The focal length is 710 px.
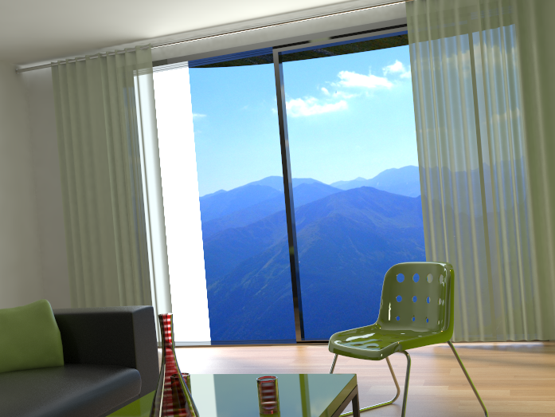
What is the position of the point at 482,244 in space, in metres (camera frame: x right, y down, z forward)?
(1.47, 0.26, 5.17)

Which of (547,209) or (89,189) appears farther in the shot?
(89,189)

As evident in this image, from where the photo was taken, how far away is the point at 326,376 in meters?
2.99

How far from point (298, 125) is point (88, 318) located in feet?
28.4

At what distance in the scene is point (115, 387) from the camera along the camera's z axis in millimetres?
3299

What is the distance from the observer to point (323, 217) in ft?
39.1

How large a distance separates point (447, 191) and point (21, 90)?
3.90 meters

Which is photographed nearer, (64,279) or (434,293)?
(434,293)

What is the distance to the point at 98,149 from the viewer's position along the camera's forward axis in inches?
241

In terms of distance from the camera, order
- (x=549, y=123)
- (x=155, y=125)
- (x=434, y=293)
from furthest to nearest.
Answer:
(x=155, y=125) → (x=549, y=123) → (x=434, y=293)

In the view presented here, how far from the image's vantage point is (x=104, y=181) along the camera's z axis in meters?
6.12

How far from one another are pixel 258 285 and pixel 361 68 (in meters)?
4.00

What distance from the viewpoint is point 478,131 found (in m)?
5.18

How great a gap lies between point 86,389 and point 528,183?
3.43 metres

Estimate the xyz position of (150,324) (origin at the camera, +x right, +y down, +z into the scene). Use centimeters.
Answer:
(-68, 62, 375)

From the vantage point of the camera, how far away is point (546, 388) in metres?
3.86

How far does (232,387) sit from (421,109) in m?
3.08

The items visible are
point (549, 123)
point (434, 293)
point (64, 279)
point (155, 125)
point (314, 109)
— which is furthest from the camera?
point (314, 109)

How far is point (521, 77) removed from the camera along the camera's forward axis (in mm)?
5078

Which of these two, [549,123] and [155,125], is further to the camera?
[155,125]

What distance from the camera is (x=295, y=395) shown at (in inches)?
107

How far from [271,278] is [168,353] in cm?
971

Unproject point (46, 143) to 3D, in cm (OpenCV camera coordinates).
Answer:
(-213, -60, 644)
